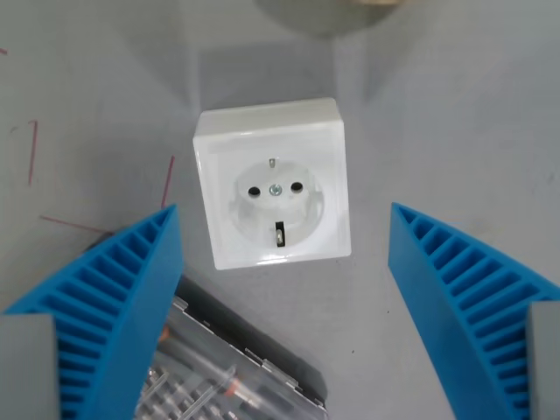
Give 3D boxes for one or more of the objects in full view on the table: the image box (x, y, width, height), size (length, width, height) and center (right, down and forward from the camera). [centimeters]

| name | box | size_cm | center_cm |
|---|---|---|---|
| white power socket | [193, 98, 158, 172] | [6.1, 6.0, 5.0] | [-0.2, -1.5, 24.1] |

